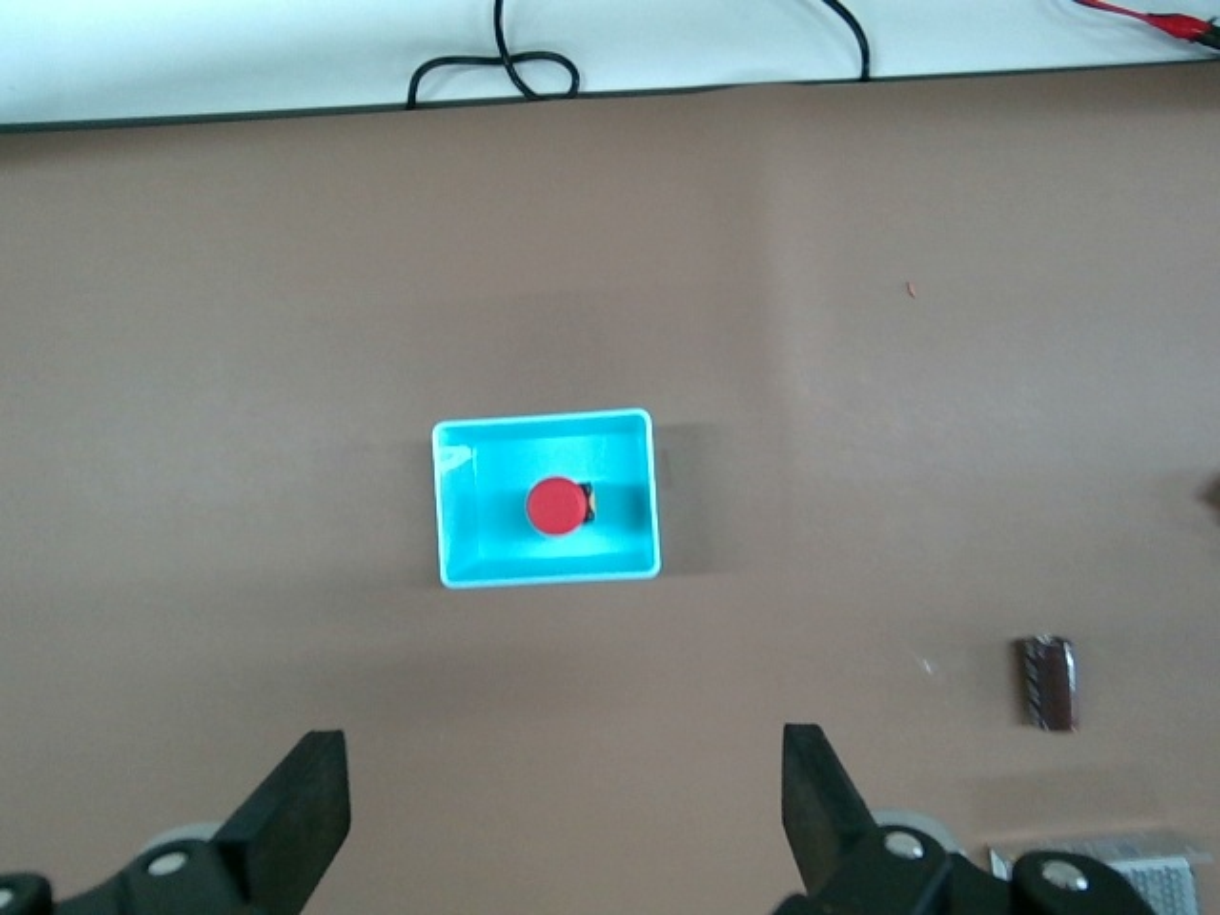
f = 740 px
The box has a depth from the camera of 513 mm.
In this image, the depth of the button is roughly 469 mm.
The width across the button works out to 43 mm.
